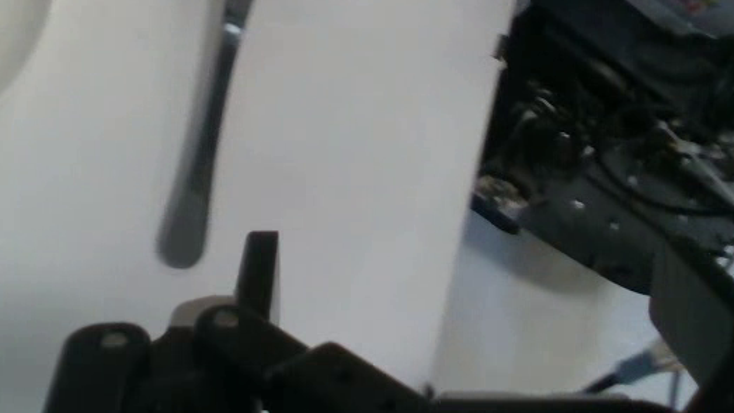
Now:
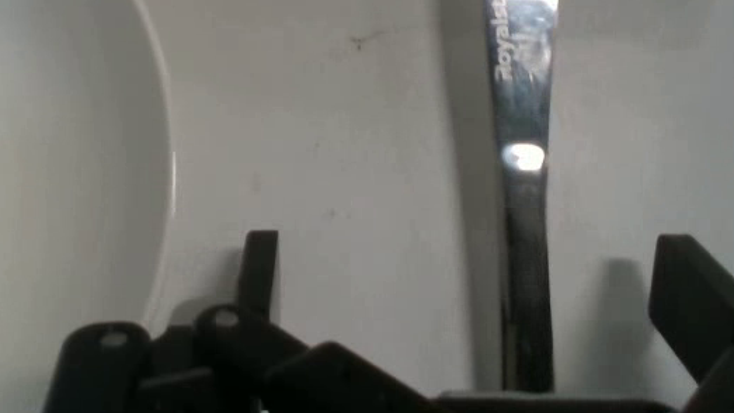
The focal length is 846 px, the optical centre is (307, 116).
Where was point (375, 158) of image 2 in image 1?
[165, 12]
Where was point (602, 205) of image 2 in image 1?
[272, 62]
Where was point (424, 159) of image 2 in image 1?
[190, 19]
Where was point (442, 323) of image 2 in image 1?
[176, 98]
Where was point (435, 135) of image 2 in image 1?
[199, 8]
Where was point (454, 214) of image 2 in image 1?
[197, 49]
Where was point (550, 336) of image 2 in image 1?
[222, 114]
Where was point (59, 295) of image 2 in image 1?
out of view
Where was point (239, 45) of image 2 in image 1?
out of view
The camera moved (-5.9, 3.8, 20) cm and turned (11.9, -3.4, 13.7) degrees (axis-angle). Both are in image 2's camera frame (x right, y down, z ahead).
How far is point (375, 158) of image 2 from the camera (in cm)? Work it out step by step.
Match in image 1: (165, 12)
Lens distortion: small
With the camera's turn undone = (165, 12) rotated by (-11.9, 3.4, -13.7) degrees = (216, 217)
Shift in x = 216 - 375 = -159 px
Pixels from centre = 216 - 307 = -91 px
Depth = (focal length × move right - pixels from centre × move ahead) / shift = (846 × (-5.9) - (-91) × 20) / (-159) = (-4991.4 - (-1820)) / (-159) = -3171.4 / (-159) = 19.9 cm
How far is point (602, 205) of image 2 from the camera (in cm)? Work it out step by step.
Match in image 1: (272, 62)
Lens distortion: small
With the camera's turn undone = (272, 62) rotated by (-11.9, 3.4, -13.7) degrees = (331, 241)
Shift in x = 331 - 602 = -271 px
Pixels from centre = 331 - 307 = 24 px
Depth = (focal length × move right - pixels from centre × move ahead) / shift = (846 × (-5.9) - 24 × 20) / (-271) = (-4991.4 - 480) / (-271) = -5471.4 / (-271) = 20.2 cm
